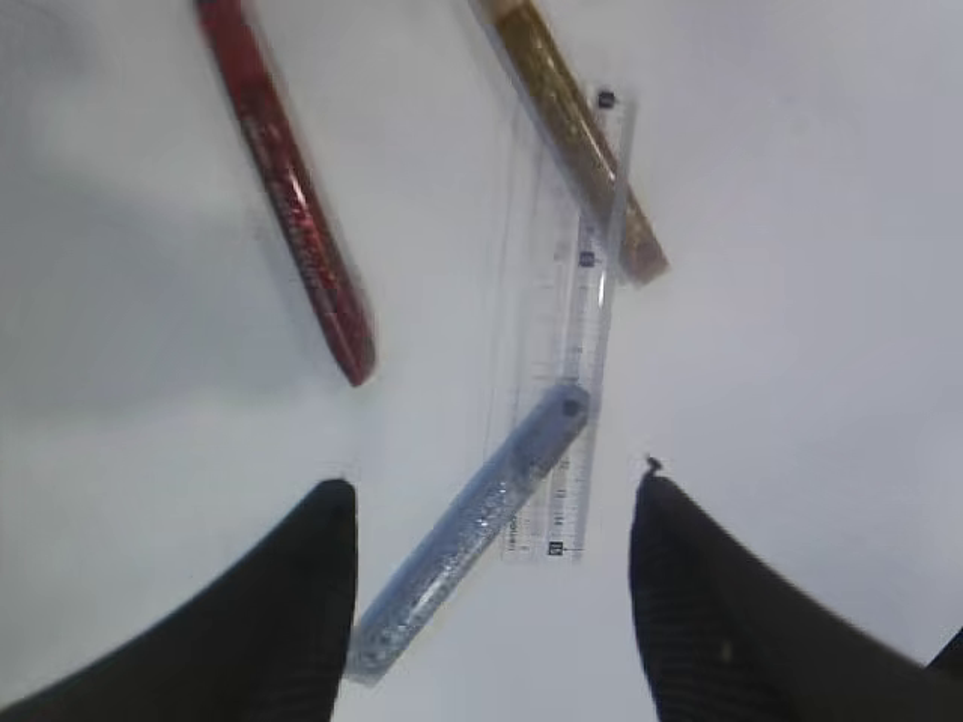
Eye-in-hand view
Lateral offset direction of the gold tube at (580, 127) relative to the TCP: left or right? Right
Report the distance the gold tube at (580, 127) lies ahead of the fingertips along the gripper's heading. 142 millimeters
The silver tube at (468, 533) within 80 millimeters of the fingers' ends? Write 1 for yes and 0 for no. 0
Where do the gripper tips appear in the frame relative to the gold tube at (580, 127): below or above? Below
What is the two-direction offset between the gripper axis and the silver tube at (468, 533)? Left by 8 millimeters and down by 84 millimeters
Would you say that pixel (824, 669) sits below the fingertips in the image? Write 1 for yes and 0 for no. 1
